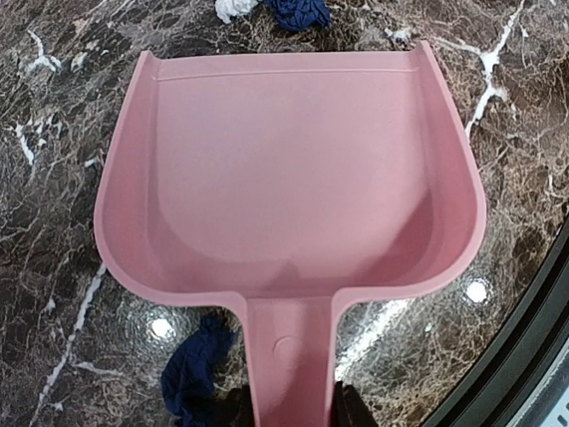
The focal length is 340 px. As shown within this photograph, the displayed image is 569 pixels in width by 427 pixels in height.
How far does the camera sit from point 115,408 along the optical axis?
0.17 metres

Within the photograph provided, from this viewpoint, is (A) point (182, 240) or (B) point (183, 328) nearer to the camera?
(A) point (182, 240)

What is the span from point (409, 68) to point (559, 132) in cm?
14.5

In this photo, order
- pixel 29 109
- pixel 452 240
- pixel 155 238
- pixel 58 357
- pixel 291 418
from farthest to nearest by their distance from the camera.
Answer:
pixel 29 109, pixel 58 357, pixel 155 238, pixel 452 240, pixel 291 418

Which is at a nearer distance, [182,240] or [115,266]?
[115,266]

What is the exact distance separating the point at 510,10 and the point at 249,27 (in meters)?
0.21

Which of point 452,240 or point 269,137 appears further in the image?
point 269,137

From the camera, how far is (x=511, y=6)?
0.20m

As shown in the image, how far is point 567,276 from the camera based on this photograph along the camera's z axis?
0.17 metres

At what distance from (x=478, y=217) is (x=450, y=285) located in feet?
0.30

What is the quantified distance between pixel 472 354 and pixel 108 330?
21.8cm

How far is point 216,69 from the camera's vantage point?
0.15 metres

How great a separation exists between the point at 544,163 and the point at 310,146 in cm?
17.2

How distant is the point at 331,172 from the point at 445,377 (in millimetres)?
140

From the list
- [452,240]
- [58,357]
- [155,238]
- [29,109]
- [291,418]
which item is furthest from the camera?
[29,109]

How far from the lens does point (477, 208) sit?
0.10m

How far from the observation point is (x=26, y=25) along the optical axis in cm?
20.5

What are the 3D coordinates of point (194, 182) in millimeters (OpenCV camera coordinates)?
(-37, -13, 138)

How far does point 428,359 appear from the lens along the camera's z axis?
0.563 feet

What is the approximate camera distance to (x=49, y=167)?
0.618ft

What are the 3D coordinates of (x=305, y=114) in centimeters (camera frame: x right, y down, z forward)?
(0.9, -4.3, 14.5)

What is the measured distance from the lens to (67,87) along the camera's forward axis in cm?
19.5

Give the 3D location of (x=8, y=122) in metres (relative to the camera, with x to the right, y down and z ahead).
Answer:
(-0.208, -0.070, 0.194)
